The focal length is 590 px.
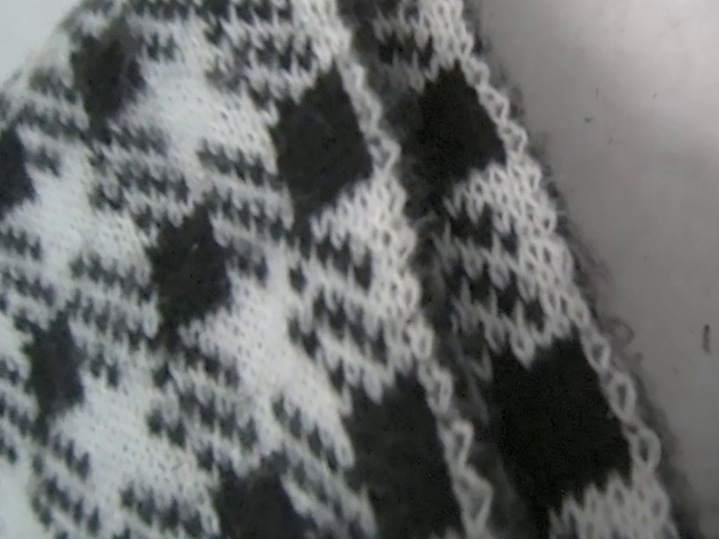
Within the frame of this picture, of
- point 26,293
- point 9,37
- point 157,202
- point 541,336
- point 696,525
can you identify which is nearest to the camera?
point 541,336

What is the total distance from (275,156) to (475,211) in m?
0.04

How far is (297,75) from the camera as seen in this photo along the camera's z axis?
96 millimetres

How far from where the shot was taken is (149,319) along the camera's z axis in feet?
0.42

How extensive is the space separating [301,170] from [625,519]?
0.216ft

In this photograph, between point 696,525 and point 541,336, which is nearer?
point 541,336

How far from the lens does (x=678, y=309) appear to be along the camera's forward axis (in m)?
0.10

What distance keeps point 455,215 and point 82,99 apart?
0.09 m

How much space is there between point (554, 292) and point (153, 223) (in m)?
0.08

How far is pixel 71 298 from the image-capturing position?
0.14 meters

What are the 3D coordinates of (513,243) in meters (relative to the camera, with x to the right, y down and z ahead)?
(0.021, -0.003, 0.078)

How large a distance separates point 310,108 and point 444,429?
49 mm

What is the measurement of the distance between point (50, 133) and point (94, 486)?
0.218 feet

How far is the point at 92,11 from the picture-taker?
13.1 cm

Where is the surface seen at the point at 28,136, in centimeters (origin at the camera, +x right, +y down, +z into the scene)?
(-6.6, -2.7, 14.8)

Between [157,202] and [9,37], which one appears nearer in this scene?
[157,202]

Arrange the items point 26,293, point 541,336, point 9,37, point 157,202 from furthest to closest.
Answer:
point 9,37 > point 26,293 > point 157,202 > point 541,336

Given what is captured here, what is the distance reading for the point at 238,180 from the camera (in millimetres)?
108

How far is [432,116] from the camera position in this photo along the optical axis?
87 millimetres

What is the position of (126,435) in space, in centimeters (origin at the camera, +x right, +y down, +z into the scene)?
(-3.9, 2.8, 12.6)

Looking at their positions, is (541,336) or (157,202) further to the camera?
(157,202)

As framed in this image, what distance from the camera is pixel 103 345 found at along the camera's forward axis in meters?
0.13

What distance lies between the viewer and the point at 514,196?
0.08m
